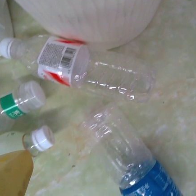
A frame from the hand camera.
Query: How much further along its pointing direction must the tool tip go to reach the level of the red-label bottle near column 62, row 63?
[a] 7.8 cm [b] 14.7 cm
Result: b
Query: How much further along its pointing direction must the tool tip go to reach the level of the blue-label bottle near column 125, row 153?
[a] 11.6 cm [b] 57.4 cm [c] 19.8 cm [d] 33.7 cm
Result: a
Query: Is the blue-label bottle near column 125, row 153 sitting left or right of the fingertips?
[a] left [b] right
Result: b
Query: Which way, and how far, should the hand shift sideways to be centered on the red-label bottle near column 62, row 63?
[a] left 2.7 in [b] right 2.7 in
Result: a
